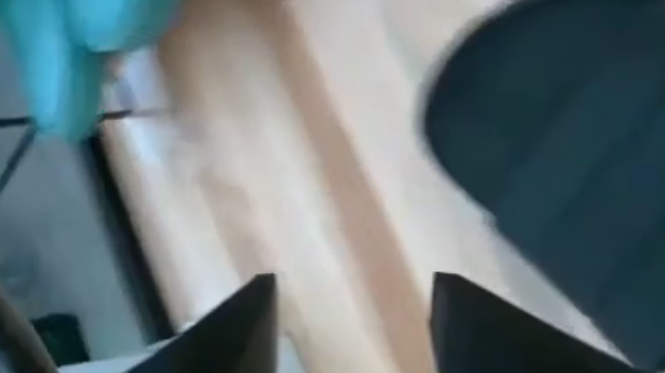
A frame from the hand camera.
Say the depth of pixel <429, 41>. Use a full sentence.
Seen from the camera, pixel <429, 41> lies at a depth of 25 cm.
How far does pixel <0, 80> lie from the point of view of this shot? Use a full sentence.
The camera sees pixel <0, 80> at a depth of 270 cm.
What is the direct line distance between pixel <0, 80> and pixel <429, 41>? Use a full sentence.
As the crow flies, pixel <0, 80> to pixel <429, 41> is 305 cm.
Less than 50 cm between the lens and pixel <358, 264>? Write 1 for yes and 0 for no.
1
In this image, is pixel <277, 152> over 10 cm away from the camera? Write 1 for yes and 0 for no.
1
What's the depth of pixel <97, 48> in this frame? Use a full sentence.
Seen from the camera, pixel <97, 48> lies at a depth of 29 cm.
